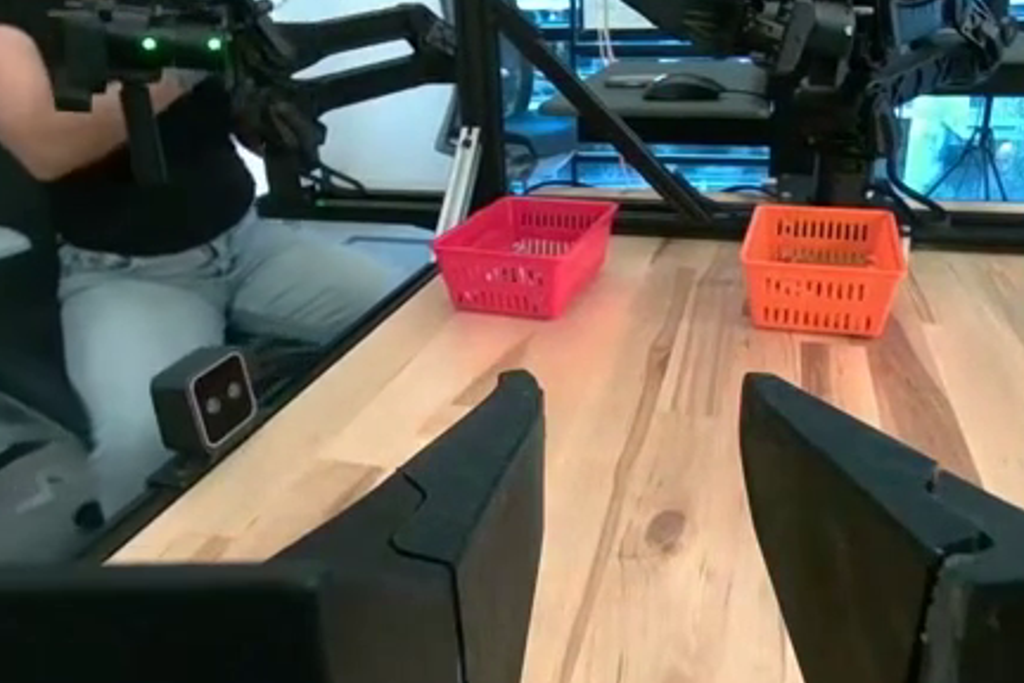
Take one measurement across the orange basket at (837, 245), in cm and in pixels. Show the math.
Physical size: about 10.6 cm
Edges: (744, 267), (903, 274)
Size in the image = sqrt((903 - 744)^2 + (274 - 267)^2) = 159 px
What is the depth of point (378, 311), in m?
0.620
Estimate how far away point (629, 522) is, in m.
0.371
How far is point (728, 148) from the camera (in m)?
1.190
